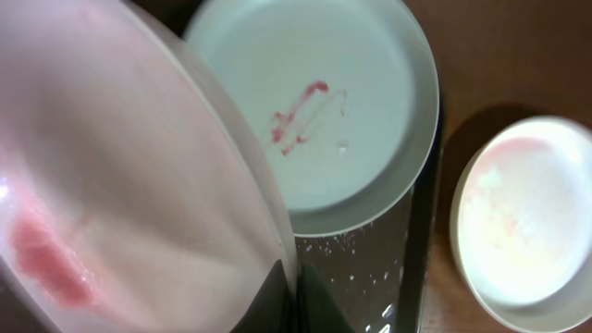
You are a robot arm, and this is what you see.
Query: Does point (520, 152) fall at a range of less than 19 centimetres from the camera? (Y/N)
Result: N
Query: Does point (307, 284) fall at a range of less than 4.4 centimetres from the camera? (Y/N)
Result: N
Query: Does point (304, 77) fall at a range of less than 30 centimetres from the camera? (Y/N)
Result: Y
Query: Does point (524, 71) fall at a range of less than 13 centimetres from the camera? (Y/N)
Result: N
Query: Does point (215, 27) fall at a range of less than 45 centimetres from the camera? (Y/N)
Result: Y
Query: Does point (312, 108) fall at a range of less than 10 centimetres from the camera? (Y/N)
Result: N
